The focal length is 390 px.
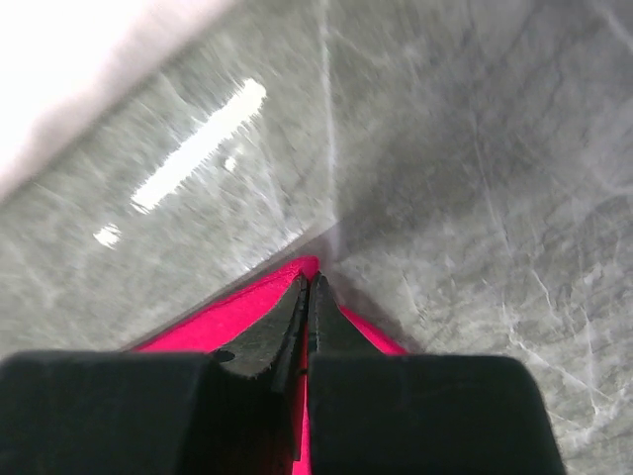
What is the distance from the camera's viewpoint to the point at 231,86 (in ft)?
0.42

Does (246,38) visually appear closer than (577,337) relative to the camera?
Yes

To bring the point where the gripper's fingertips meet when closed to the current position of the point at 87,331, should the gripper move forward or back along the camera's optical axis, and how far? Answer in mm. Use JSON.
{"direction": "forward", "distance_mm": 49}

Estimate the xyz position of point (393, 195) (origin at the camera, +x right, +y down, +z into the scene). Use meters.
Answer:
(0.025, -0.014, 0.140)

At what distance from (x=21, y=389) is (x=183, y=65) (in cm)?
11.7

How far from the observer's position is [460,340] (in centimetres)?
17.2

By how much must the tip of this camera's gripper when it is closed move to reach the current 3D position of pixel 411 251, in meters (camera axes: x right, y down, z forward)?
(0.039, -0.012, 0.002)

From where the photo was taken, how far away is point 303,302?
4.47 inches

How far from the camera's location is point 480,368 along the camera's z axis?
3.3 centimetres

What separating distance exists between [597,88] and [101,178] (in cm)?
17.4

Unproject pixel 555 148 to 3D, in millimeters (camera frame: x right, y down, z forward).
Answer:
(75, -28, 125)

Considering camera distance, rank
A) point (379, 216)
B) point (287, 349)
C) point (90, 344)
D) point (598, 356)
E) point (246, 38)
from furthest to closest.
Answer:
1. point (90, 344)
2. point (598, 356)
3. point (379, 216)
4. point (246, 38)
5. point (287, 349)

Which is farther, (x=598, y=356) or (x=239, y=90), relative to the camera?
(x=598, y=356)

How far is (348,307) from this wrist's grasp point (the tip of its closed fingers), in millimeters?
29

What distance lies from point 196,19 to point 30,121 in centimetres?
5.8

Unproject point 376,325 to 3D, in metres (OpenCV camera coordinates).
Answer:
(0.023, 0.040, 0.173)

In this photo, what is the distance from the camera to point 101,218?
0.527ft

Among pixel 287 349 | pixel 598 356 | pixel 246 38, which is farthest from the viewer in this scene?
pixel 598 356

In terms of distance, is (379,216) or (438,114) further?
(379,216)

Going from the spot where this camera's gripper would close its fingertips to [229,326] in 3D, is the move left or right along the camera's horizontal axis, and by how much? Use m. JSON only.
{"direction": "left", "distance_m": 0.038}

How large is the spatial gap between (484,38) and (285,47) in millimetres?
59

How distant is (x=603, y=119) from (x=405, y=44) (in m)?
0.07

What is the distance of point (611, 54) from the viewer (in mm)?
110

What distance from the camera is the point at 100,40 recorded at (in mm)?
96

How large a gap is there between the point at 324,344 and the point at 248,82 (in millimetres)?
88

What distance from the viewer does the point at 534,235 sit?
0.14 metres

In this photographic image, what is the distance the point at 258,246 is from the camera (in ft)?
0.52
